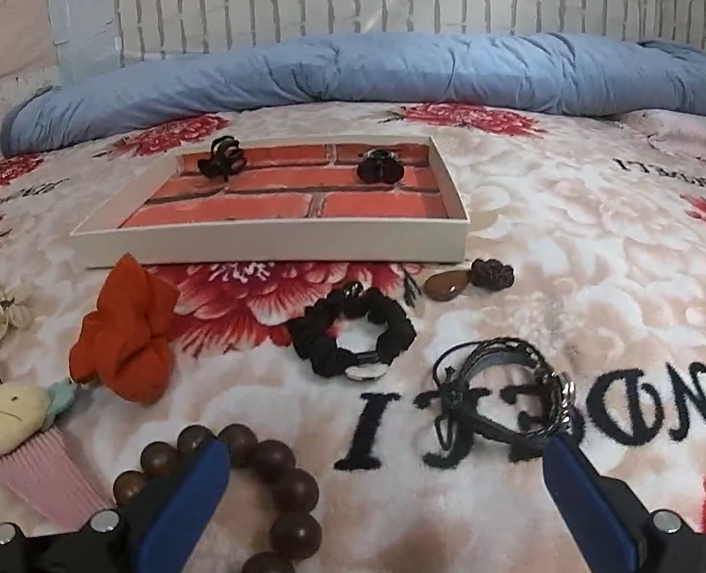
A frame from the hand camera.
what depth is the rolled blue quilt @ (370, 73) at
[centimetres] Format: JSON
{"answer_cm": 77.2}

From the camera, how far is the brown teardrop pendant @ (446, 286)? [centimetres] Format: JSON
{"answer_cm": 26.9}

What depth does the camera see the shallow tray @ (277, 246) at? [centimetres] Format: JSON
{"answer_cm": 29.1}

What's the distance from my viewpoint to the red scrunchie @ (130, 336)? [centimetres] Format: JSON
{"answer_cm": 16.7}

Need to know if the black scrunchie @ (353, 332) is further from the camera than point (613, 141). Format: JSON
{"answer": false}

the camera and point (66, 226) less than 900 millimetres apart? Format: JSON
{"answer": true}

